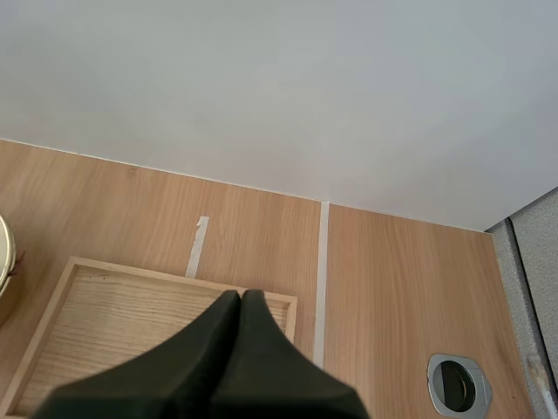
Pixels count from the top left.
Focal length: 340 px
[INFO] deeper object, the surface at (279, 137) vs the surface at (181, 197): The surface at (181, 197).
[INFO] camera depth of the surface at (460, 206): 18.5 inches.
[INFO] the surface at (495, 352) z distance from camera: 17.0 inches.
